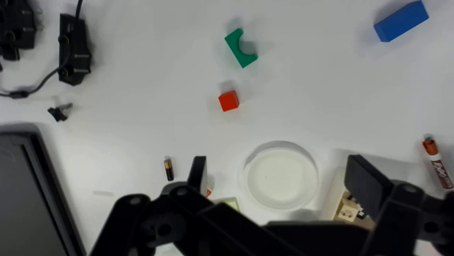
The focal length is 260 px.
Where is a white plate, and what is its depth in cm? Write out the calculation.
Position in the image: (281, 177)
Edges: (243, 179), (318, 179)
Apparent size = 318 - 243 = 75 px
Physical size ~ 15.0 cm
Distance from the camera = focal length * physical size / apparent size = 260 * 15.0 / 75 = 52.0 cm
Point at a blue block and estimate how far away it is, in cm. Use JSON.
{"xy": [401, 21], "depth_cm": 38.6}
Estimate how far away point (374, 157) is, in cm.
48.8
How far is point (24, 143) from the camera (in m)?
0.57
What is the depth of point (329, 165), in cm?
51.1
